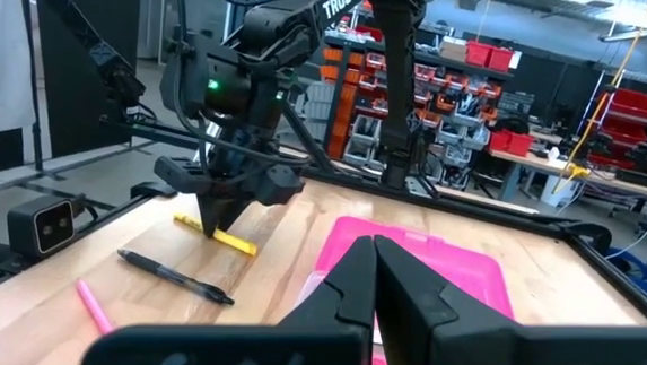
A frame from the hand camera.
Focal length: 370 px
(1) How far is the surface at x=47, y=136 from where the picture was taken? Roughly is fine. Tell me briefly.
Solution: Around 2316 millimetres.
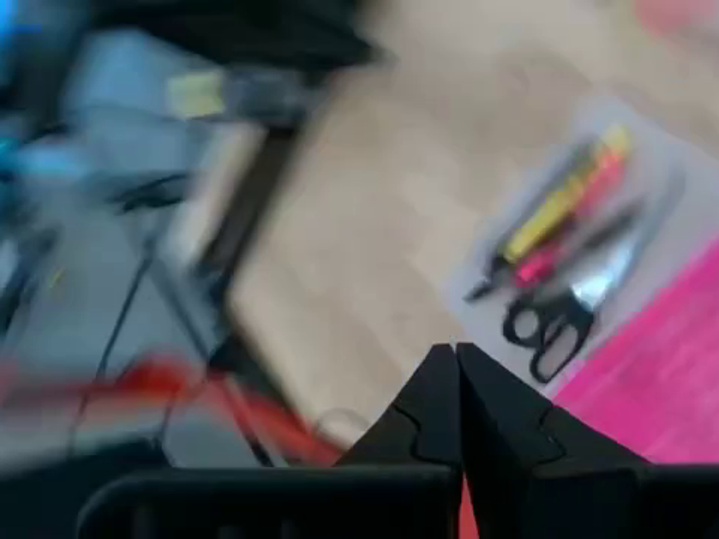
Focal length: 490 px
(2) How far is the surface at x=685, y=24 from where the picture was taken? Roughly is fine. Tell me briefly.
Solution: Around 325 millimetres.
